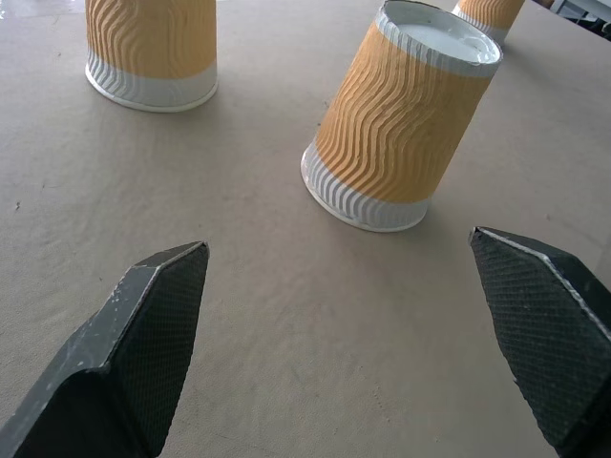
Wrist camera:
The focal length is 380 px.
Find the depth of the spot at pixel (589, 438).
0.062 meters
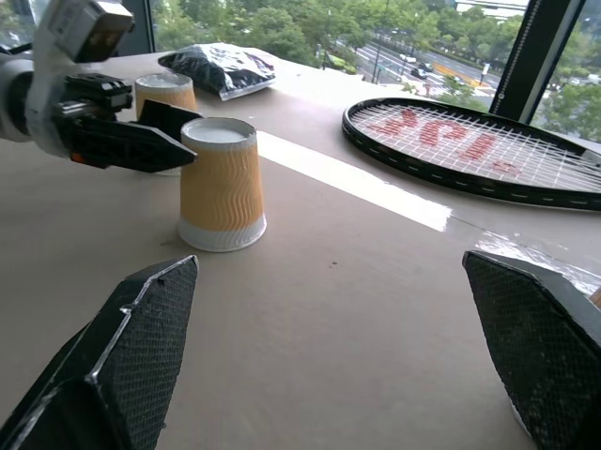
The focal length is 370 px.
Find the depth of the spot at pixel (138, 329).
0.068 meters
